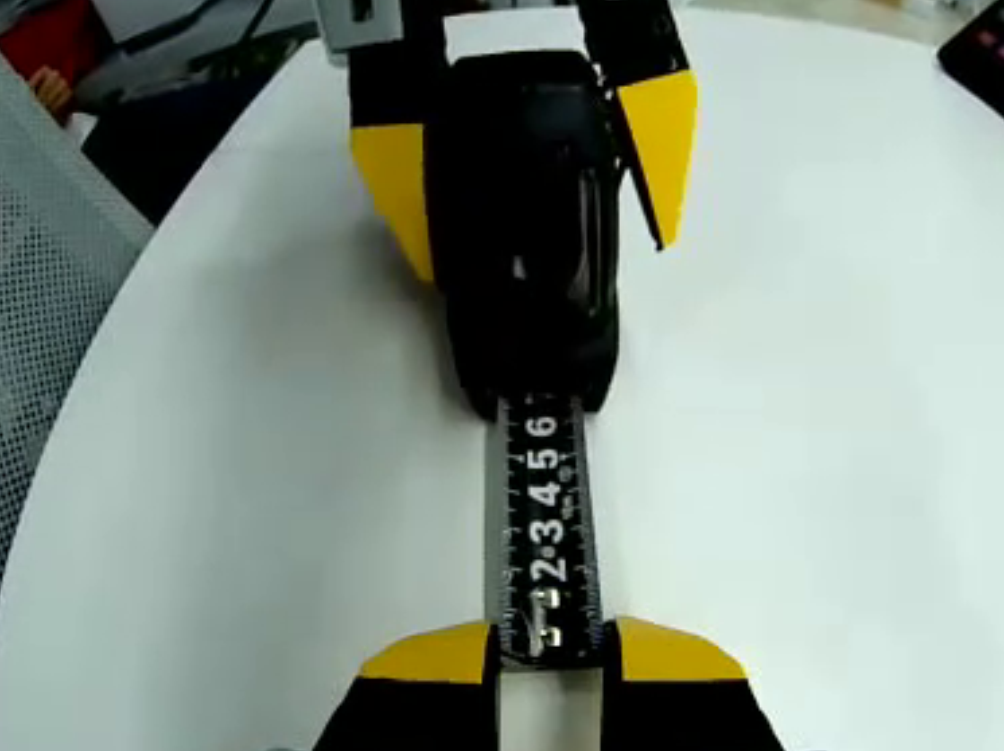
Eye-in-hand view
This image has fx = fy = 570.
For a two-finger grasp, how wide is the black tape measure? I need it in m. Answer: 0.021
